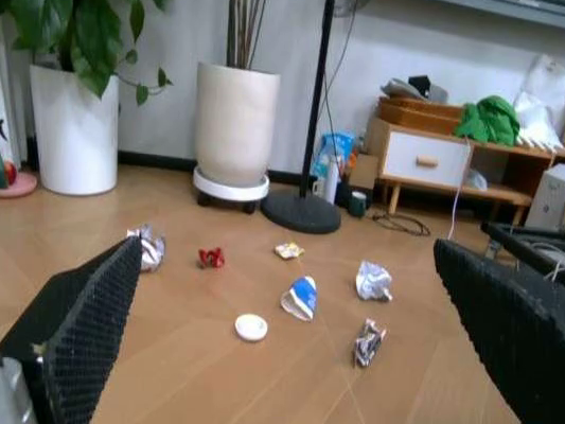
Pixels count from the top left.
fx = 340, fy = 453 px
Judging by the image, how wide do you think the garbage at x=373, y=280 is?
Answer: ~11.9cm
